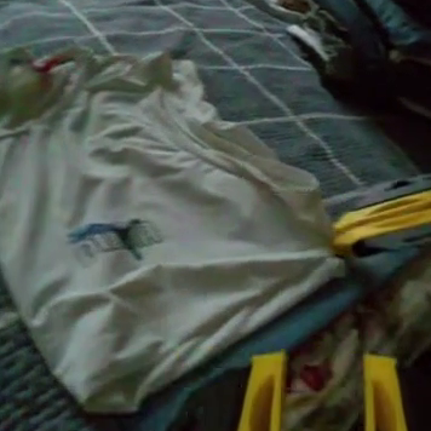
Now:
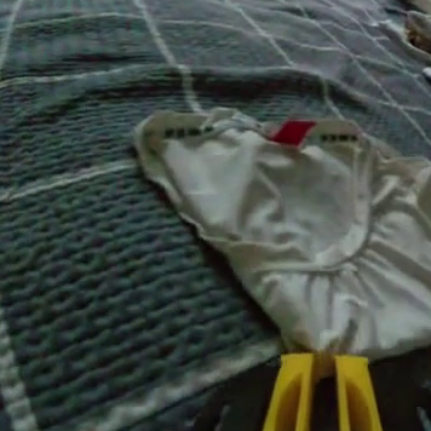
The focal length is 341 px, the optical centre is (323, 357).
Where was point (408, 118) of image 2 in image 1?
[247, 76]
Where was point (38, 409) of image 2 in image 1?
out of view
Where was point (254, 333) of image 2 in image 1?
out of view
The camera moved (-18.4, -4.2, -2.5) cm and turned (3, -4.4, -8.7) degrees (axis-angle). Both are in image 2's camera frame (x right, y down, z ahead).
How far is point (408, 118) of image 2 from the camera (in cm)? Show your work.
Same point in image 1: (247, 76)
Lens distortion: too large to triangulate
Estimated depth ~ 54.1 cm
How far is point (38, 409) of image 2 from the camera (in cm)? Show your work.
Same point in image 1: out of view, so can't triangulate
Estimated depth ~ 14.0 cm
